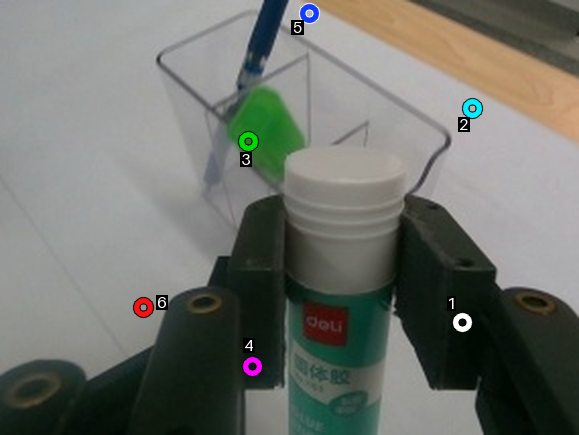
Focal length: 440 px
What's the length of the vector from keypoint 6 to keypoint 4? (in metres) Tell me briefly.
The distance separating keypoint 6 and keypoint 4 is roughly 0.187 m.

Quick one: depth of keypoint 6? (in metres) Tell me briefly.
The depth of keypoint 6 is 0.243 m.

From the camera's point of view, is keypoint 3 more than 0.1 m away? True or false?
true

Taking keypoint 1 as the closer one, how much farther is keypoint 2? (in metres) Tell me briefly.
Keypoint 2 is farther from the camera than keypoint 1 by 0.249 m.

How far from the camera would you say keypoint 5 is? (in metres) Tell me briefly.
Along the camera's viewing axis, keypoint 5 is 0.402 m out.

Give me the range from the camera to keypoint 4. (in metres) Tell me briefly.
The depth of keypoint 4 is 0.073 m.

